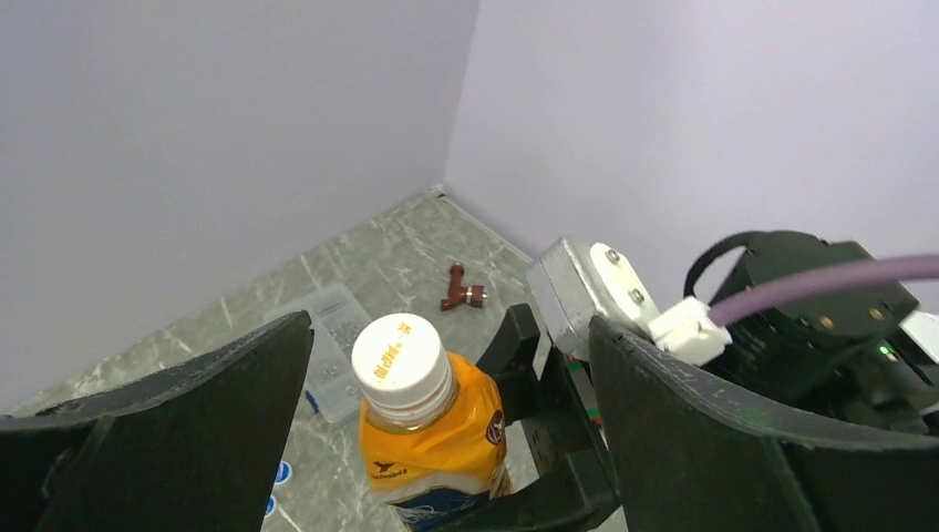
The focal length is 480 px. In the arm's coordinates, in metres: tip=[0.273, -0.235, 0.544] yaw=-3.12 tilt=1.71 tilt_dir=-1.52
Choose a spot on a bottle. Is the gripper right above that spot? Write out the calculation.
Bottle: pixel (432, 418)
Where the gripper would land: (442, 346)
Error right in the picture ≈ 0.001 m
Error up in the picture ≈ -0.012 m
Picture right, in the arm's axes = (cos(yaw), sin(yaw)) = (cos(-3.12), sin(-3.12)) = (-1.000, -0.022)
Picture up, in the arm's axes = (-sin(yaw), cos(yaw)) = (0.022, -1.000)
Move = error right * picture right + error up * picture up = 0.001 * (-1.000, -0.022) + (-0.012) * (0.022, -1.000) = (-0.001, 0.012) m
Target = tip + move = (0.273, -0.235) + (-0.001, 0.012) = (0.272, -0.223) m
Length of the move = sqrt((-0.001)^2 + 0.012^2) = 0.012 m
Lined up (within 0.02 m)? 0.012 < 0.02, so yes
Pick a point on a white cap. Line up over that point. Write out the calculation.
White cap: pixel (402, 368)
Where the gripper would land: (442, 346)
Error right in the picture ≈ -0.012 m
Error up in the picture ≈ -0.009 m
Picture right, in the arm's axes = (cos(yaw), sin(yaw)) = (cos(-3.12), sin(-3.12)) = (-1.000, -0.022)
Picture up, in the arm's axes = (-sin(yaw), cos(yaw)) = (0.022, -1.000)
Move = error right * picture right + error up * picture up = -0.012 * (-1.000, -0.022) + (-0.009) * (0.022, -1.000) = (0.012, 0.009) m
Target = tip + move = (0.273, -0.235) + (0.012, 0.009) = (0.285, -0.226) m
Length of the move = sqrt(0.012^2 + 0.009^2) = 0.015 m
Lined up already (within 0.02 m)? 0.015 < 0.02, so yes
